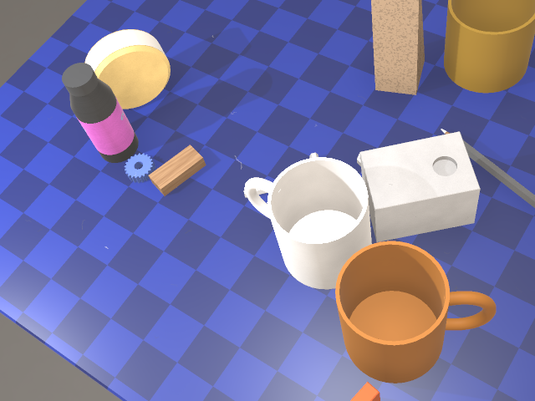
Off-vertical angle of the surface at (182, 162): 90 deg
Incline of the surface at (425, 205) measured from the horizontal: 90 deg
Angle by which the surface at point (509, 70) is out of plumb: 0 deg
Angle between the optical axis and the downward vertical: 33 deg
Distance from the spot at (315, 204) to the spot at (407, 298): 12 centimetres
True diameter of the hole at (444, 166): 2 centimetres
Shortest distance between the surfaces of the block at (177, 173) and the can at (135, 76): 9 centimetres
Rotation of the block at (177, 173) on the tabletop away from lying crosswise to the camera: 39 deg
